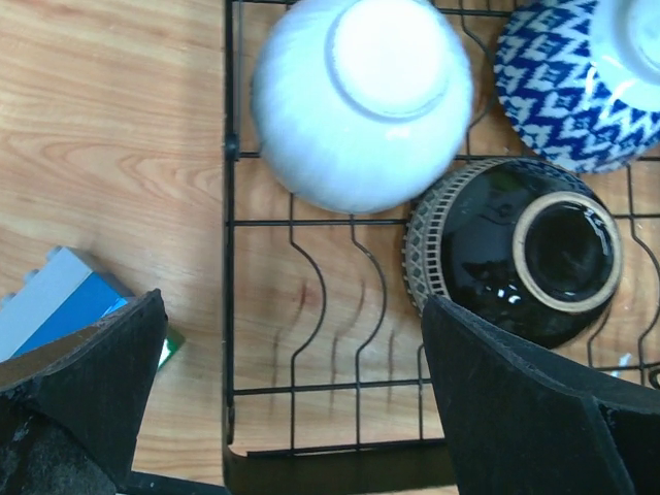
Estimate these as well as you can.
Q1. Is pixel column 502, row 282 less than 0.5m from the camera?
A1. Yep.

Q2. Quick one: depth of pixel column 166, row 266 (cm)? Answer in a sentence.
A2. From the lens, pixel column 166, row 266 is about 24.9cm away.

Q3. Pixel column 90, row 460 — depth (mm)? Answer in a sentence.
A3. Pixel column 90, row 460 has a depth from the camera of 91mm.

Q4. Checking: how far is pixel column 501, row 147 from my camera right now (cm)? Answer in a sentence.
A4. The z-distance from the camera to pixel column 501, row 147 is 29.5cm.

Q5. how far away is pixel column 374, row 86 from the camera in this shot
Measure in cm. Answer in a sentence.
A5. Pixel column 374, row 86 appears at a camera distance of 18.5cm.

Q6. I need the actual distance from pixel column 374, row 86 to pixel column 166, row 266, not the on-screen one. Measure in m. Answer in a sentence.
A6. The distance of pixel column 374, row 86 from pixel column 166, row 266 is about 0.151m.

